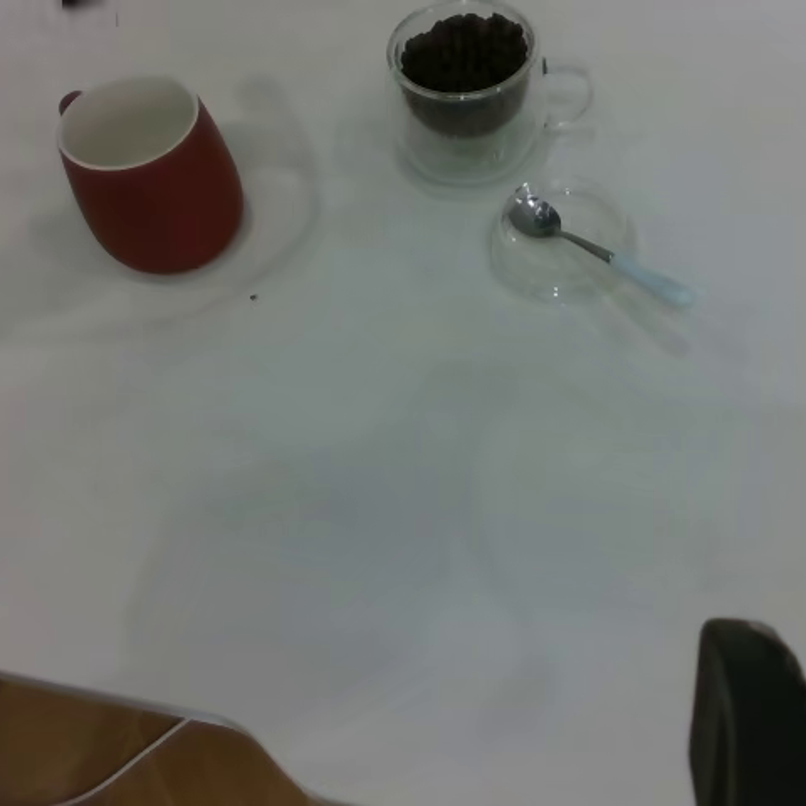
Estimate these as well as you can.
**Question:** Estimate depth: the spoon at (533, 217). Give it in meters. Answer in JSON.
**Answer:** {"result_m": 0.595}

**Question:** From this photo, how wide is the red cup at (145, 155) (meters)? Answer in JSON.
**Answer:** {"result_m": 0.088}

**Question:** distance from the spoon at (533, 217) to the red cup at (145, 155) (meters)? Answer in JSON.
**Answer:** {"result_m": 0.222}

